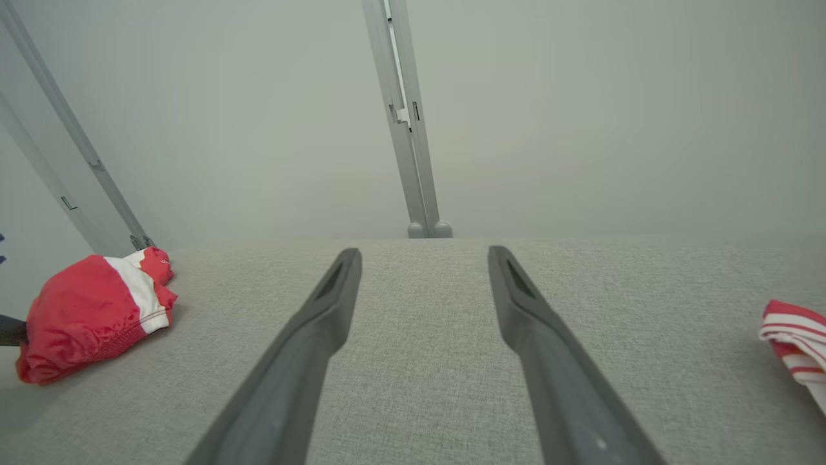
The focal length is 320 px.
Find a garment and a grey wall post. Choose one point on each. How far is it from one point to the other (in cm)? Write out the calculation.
Garment: pixel (91, 310), depth ~ 30.8 cm
Grey wall post: pixel (413, 162), depth ~ 68.4 cm
Gap across the image ~ 39.7 cm
Depth gap = 68.4 - 30.8 = 37.6 cm
Distance = sqrt(gap across the image**2 + depth gap**2) = sqrt(39.7**2 + 37.6**2) = 54.7 cm
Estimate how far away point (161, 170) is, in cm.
91.7
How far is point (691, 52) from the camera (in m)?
0.461
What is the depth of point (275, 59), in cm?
65.7
